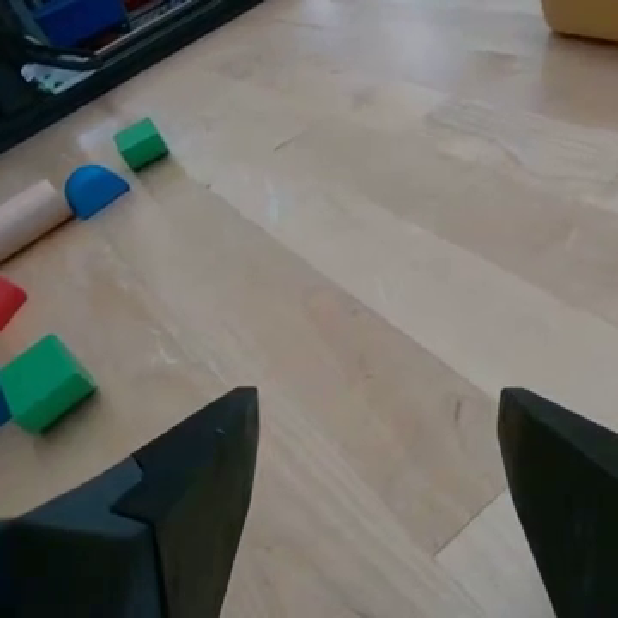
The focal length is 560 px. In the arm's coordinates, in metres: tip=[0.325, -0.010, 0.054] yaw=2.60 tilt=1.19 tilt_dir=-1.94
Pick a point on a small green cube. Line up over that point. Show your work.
Small green cube: at (45, 383)
Where the gripper would land: (458, 538)
Gap right in the picture ~ -0.149 m
Gap up in the picture ~ 0.075 m
Picture right, in the arm's axes = (cos(yaw), sin(yaw)) = (cos(2.60), sin(2.60)) = (-0.857, 0.516)
Picture up, in the arm's axes = (-sin(yaw), cos(yaw)) = (-0.516, -0.857)
Move = gap right * picture right + gap up * picture up = -0.149 * (-0.857, 0.516) + 0.075 * (-0.516, -0.857) = (0.089, -0.141) m
New position = tip + move = (0.325, -0.010) + (0.089, -0.141) = (0.414, -0.151) m
Length of the move = sqrt(0.089**2 + (-0.141)**2) = 0.167 m
Lined up to begin with (within 0.02 m)? 0.167 >= 0.02, so no
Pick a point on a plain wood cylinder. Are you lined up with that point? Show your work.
Plain wood cylinder: at (35, 212)
Where the gripper would land: (458, 538)
Gap right in the picture ~ -0.227 m
Gap up in the picture ~ 0.234 m
Picture right, in the arm's axes = (cos(yaw), sin(yaw)) = (cos(2.60), sin(2.60)) = (-0.857, 0.516)
Picture up, in the arm's axes = (-sin(yaw), cos(yaw)) = (-0.516, -0.857)
Move = gap right * picture right + gap up * picture up = -0.227 * (-0.857, 0.516) + 0.234 * (-0.516, -0.857) = (0.074, -0.318) m
New position = tip + move = (0.325, -0.010) + (0.074, -0.318) = (0.399, -0.328) m
Length of the move = sqrt(0.074**2 + (-0.318)**2) = 0.326 m
Lined up (within 0.02 m)? 0.326 >= 0.02, so no
